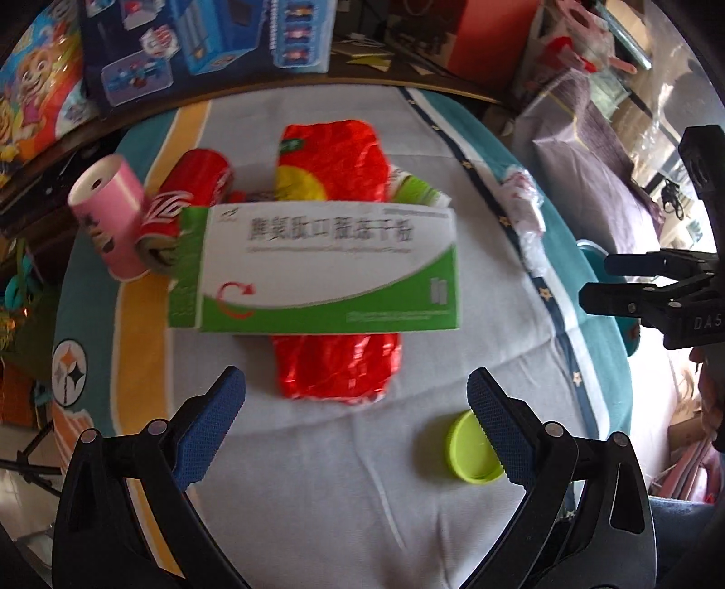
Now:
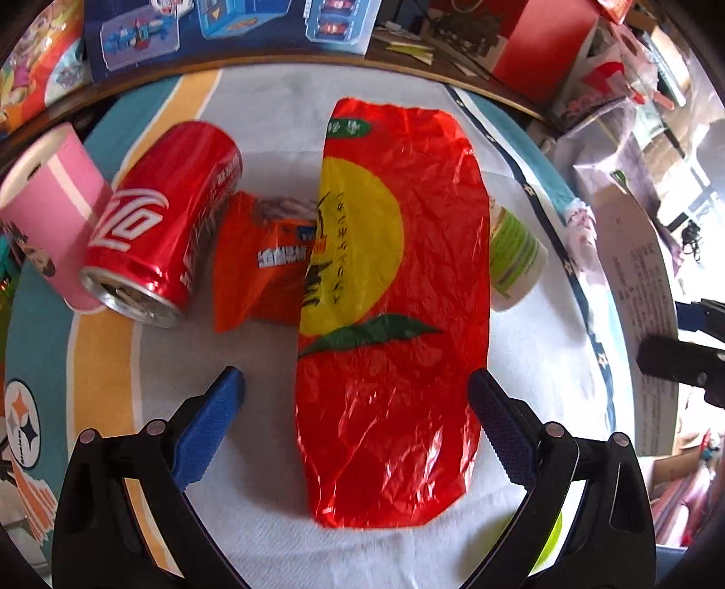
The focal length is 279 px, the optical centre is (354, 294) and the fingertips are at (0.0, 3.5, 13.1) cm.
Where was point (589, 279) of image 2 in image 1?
[523, 228]
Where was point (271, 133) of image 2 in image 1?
[254, 150]
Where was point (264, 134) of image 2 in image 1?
[248, 151]
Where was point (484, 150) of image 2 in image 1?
[425, 138]
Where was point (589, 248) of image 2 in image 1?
[520, 202]
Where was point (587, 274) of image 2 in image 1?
[522, 224]
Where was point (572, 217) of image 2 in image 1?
[508, 180]
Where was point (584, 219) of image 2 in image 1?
[518, 179]
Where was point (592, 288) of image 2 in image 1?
[526, 234]
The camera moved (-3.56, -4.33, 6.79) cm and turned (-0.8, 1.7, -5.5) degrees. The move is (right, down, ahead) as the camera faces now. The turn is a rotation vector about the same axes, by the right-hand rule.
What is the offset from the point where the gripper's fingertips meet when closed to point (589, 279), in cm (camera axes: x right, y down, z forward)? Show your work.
Match in image 1: (523, 228)
Lens distortion: too large to triangulate
Estimated depth ≈ 17.5 cm
Right of the camera ≈ 20.1 cm
Down from the camera ≈ -1.2 cm
Offset = (right, down, depth) - fingertips = (20.1, -1.2, 17.5) - (0.0, 3.5, 13.1) = (20.1, -4.7, 4.4) cm
Between the fingers? no
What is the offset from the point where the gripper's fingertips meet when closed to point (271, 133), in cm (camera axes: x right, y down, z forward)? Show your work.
Match in image 1: (254, 150)
Lens distortion: too large to triangulate
Estimated depth ≈ 19.2 cm
Right of the camera ≈ -6.7 cm
Down from the camera ≈ -13.0 cm
Offset = (right, down, depth) - fingertips = (-6.7, -13.0, 19.2) - (0.0, 3.5, 13.1) = (-6.7, -16.5, 6.1) cm
Between the fingers? no
